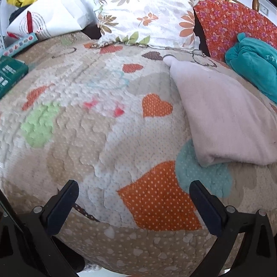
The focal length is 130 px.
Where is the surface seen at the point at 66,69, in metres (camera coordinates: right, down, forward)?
(-0.201, -0.198, 0.291)

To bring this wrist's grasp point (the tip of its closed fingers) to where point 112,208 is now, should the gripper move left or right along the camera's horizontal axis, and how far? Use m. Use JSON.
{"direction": "left", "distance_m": 0.023}

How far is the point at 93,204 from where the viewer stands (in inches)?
4.80

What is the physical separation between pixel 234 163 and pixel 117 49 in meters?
0.46

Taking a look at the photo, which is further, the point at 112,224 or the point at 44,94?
the point at 44,94

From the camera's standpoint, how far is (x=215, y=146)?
0.12m

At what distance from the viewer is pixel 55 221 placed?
5.6cm

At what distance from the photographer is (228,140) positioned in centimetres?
12.7

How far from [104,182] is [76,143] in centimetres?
6.4

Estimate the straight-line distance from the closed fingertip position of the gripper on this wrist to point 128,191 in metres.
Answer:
0.02

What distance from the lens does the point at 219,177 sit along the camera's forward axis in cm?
13.7

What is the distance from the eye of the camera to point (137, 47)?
393mm

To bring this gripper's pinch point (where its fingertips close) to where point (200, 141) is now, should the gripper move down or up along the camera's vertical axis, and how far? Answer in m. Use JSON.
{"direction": "up", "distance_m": 0.036}

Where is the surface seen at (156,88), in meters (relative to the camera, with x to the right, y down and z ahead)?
(0.036, -0.099, 0.243)

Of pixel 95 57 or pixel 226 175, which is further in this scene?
pixel 95 57

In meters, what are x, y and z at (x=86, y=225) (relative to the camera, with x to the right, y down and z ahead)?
(-0.055, 0.093, 0.111)

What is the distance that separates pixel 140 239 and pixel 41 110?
25.4 cm

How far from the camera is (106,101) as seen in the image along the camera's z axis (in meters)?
0.21

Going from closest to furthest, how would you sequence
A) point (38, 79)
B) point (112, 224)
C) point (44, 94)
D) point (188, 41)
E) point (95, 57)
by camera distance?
1. point (112, 224)
2. point (44, 94)
3. point (38, 79)
4. point (95, 57)
5. point (188, 41)

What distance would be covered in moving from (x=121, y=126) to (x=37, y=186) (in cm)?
14.1

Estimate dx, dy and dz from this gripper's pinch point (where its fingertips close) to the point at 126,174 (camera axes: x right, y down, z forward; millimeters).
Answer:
(-9, 1, 10)

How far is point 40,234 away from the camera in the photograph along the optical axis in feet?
0.12

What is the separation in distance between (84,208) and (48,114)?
6.40 inches

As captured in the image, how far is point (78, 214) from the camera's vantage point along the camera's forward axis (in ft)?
0.38

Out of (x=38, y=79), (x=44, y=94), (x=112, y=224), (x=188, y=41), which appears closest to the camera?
(x=112, y=224)

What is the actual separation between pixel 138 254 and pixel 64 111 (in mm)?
225
